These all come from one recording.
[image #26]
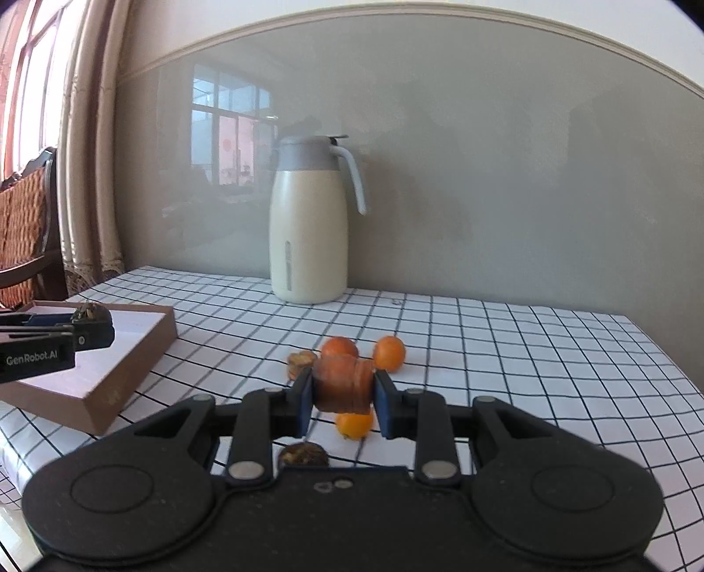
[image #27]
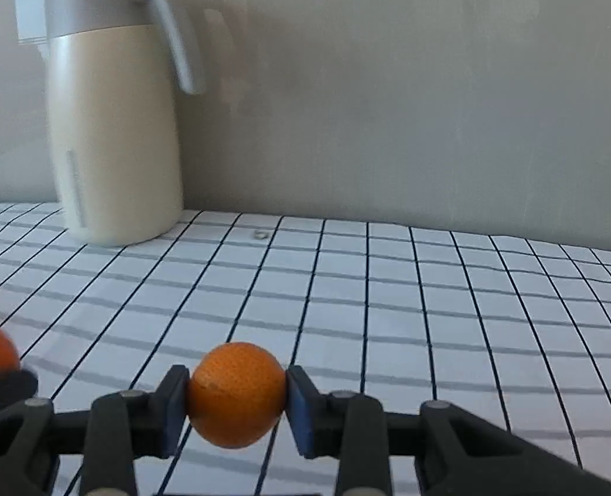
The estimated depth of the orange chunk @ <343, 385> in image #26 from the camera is twelve centimetres.
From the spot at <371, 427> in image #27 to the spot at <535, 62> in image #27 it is forty-six centimetres.
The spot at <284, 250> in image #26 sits fifty-one centimetres from the camera.
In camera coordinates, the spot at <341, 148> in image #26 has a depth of forty-six centimetres.
